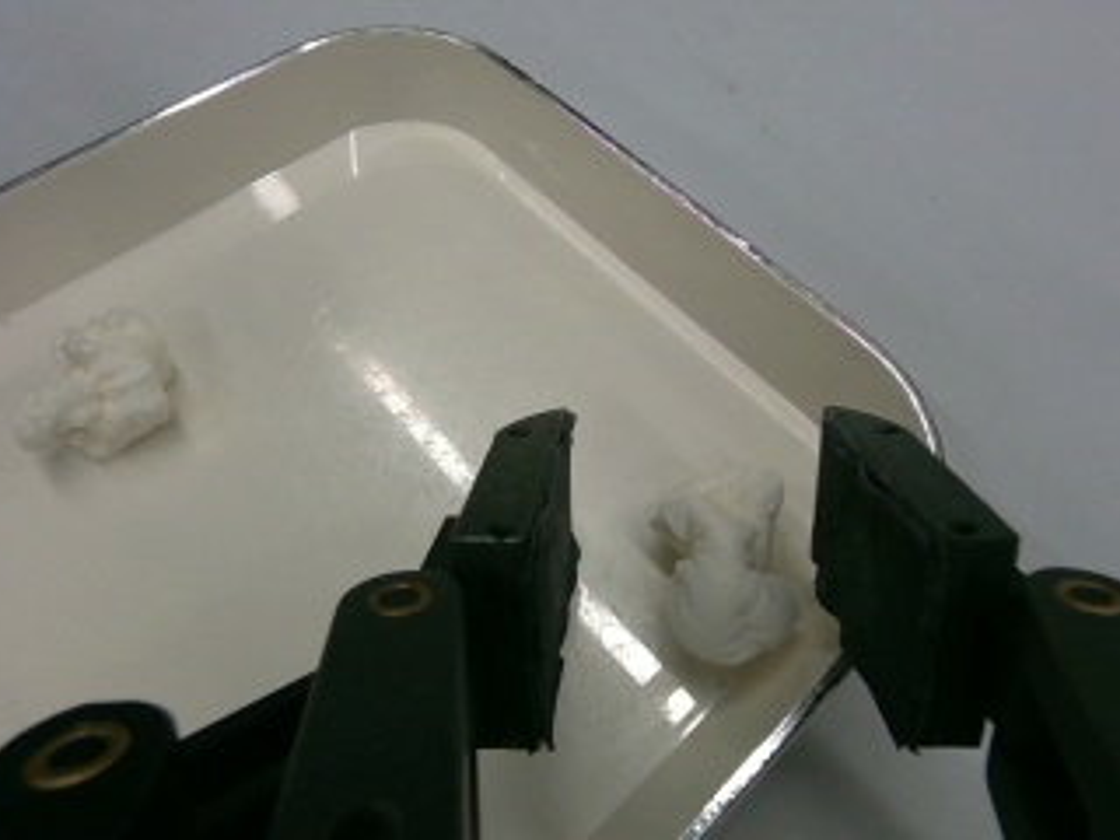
### What's the depth of the white cotton wad @ 106,404 in this frame? Use centimetres. Return JSON.
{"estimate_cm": 11.5}

### How far from the white cotton wad @ 106,404 is the white tray @ 411,264? Use centimetres. Return JSON.
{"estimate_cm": 5.5}

### How far is the white tray @ 411,264 from where the picture was taken? Use centimetres. Return JSON.
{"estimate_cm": 14.5}

### What's the minimum gripper opening that fits around the white cotton wad @ 106,404? Use centimetres. Return JSON.
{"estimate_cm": 2.6}

